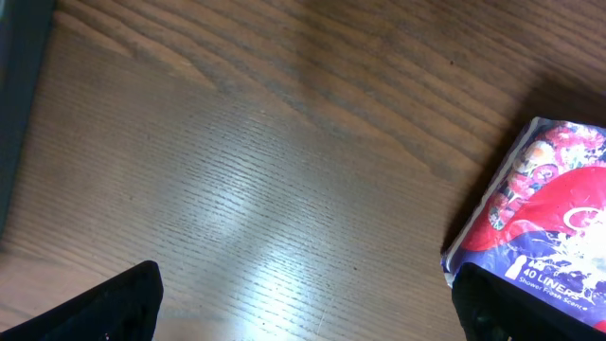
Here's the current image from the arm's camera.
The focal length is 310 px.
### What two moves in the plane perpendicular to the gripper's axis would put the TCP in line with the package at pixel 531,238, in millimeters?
Right by 132 millimeters; down by 40 millimeters

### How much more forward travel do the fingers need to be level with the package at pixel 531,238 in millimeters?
71 millimeters

